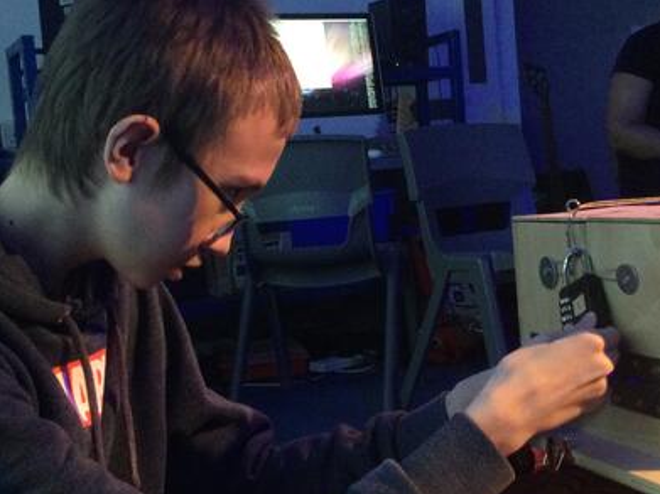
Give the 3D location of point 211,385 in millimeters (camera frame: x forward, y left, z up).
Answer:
(3620, 433, -507)

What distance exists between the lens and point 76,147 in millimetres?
751

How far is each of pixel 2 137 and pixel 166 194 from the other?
3.48m

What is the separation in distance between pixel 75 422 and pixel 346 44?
3381mm

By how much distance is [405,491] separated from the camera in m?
0.64

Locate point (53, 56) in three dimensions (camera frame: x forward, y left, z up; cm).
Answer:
(76, 21, 15)

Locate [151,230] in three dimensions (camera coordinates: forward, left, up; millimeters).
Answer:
(757, 136, 13)

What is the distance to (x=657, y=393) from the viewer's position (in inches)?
31.9

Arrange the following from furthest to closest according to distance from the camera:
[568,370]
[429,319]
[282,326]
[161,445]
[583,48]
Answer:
[583,48], [282,326], [429,319], [161,445], [568,370]

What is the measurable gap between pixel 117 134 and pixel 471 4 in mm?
3838

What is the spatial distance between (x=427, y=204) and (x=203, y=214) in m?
2.14

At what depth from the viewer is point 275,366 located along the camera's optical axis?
3611 mm

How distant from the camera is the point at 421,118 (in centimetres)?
407

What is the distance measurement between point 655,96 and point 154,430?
2.01 meters

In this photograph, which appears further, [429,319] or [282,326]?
[282,326]

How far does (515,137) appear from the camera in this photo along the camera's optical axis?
3111mm

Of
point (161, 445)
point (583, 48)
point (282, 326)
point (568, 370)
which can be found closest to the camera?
point (568, 370)

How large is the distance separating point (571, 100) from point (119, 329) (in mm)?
4186

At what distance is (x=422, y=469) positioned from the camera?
0.65 meters

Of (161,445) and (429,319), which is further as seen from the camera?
(429,319)

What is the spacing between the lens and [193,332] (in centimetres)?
398

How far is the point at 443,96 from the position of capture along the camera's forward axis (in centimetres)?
458
